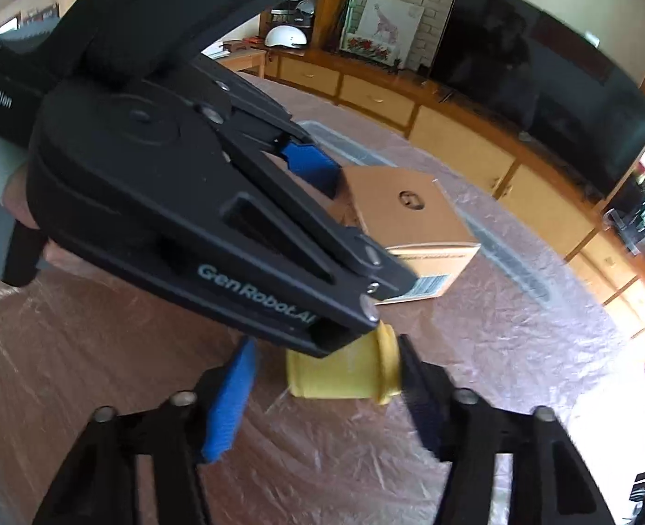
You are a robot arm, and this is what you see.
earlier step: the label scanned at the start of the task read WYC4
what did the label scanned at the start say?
WYC4
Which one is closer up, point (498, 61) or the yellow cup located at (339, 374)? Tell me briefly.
I'd say the yellow cup located at (339, 374).
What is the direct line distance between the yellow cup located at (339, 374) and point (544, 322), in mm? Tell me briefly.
I'd say 171 millimeters.
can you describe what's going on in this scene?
a black gripper with blue pads is held over a table covered in clear plastic, close to a yellow cup lying on its side. a small cardboard box sits behind the cup. in the background there's a long wooden cabinet with a big tv and a picture on top.
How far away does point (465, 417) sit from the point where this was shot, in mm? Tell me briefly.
It's 63 millimeters away.
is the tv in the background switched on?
no, its screen is dark.
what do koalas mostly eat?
koalas mostly eat eucalyptus leaves.
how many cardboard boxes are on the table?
just one
